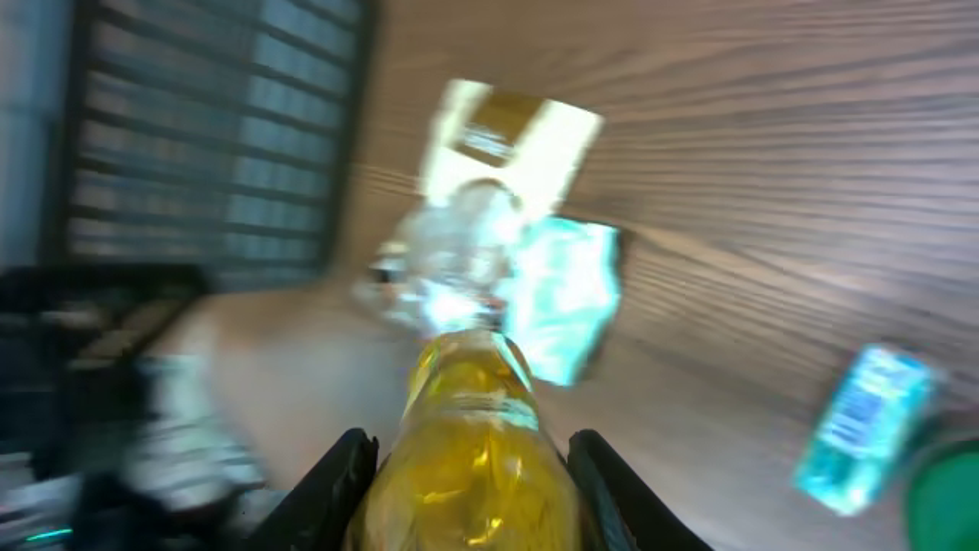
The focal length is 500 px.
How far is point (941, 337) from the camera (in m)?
0.23
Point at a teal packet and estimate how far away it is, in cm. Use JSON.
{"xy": [881, 398], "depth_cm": 20.6}
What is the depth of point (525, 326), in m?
0.35
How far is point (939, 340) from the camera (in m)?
0.23
